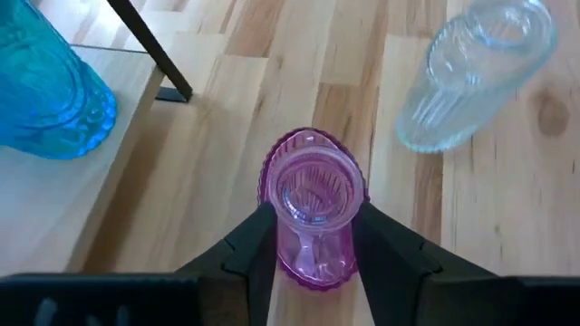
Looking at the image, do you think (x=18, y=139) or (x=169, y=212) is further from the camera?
(x=169, y=212)

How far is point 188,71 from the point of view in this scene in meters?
0.24

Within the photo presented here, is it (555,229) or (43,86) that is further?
(555,229)

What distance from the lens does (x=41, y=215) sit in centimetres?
15.9

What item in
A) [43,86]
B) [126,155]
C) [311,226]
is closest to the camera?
[311,226]

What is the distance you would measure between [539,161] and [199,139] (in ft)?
0.73

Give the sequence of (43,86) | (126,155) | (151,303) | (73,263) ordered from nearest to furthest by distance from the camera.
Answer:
(151,303) → (43,86) → (73,263) → (126,155)

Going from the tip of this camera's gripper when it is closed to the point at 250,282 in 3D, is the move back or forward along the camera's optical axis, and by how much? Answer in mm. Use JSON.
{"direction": "back", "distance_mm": 50}

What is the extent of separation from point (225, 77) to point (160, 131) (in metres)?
0.07

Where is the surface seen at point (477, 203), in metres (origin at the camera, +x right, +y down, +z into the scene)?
(0.111, 0.023, 0.175)

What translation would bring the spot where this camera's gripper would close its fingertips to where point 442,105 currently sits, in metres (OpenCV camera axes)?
(0.065, -0.049, 0.036)

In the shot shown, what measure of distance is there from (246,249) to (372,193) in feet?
0.43

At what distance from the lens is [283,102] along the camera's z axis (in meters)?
0.22

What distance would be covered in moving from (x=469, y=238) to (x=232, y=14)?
9.82 inches

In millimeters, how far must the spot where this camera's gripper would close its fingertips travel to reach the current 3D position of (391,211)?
87

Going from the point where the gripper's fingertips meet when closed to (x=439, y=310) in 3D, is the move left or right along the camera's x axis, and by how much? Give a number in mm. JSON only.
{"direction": "right", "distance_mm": 18}

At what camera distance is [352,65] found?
0.22 metres

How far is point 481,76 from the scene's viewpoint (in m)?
0.13

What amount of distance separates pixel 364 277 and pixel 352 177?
3.3cm

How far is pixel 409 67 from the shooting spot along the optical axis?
21.5 centimetres

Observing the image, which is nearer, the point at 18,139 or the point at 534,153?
the point at 18,139

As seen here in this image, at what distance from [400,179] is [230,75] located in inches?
5.89

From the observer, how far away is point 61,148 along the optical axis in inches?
6.11

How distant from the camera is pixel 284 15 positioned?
0.813ft

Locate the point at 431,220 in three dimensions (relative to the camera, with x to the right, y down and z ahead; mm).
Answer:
(84, 33, 175)

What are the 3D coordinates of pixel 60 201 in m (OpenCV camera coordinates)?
(-0.128, 0.020, 0.161)

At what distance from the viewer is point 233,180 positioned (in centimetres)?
20.1
